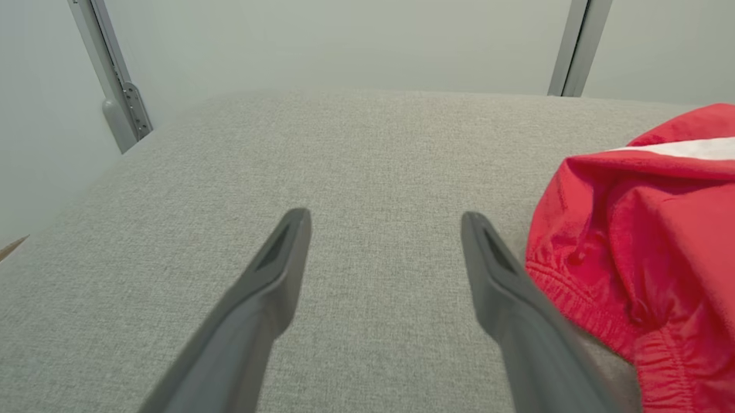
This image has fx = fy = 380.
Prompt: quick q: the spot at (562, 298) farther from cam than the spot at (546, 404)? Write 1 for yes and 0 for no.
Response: 1

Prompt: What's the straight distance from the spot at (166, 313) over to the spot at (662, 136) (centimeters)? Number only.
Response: 33.2

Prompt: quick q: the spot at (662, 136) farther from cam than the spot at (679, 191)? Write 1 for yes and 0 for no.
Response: 1

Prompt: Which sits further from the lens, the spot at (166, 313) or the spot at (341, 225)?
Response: spot at (341, 225)

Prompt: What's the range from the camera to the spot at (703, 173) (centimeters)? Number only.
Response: 20.2

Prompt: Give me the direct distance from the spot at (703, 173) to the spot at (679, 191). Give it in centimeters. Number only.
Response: 1.6

